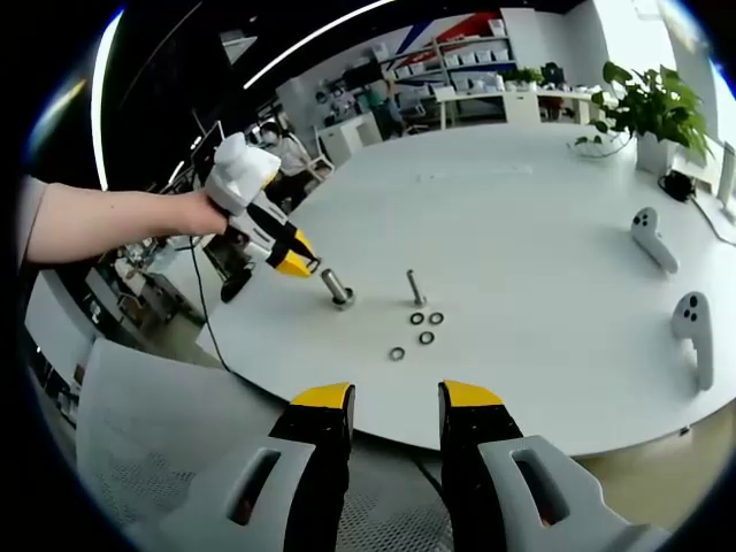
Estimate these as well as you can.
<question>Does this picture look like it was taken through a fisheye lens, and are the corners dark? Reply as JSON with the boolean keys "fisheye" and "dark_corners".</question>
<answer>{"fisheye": true, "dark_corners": true}</answer>
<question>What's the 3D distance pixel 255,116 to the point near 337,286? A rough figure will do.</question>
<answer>Roughly 519 cm in a straight line.</answer>
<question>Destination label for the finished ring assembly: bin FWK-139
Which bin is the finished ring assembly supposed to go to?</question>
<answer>Bin FWK-139</answer>
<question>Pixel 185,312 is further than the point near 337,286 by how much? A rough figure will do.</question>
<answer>My estimate is 190 cm.</answer>
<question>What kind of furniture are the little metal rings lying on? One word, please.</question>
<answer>Table</answer>
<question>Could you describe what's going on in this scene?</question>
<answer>Someone's arm reaches in from the left with a white, black and yellow gripper, holding it near metal posts and small rings on a big white table. Two white controllers and a leafy potted plant are on the right, and the jaws of another gripper show at the bottom. Behind the table is a busy workspace with shelves, desks and people.</answer>
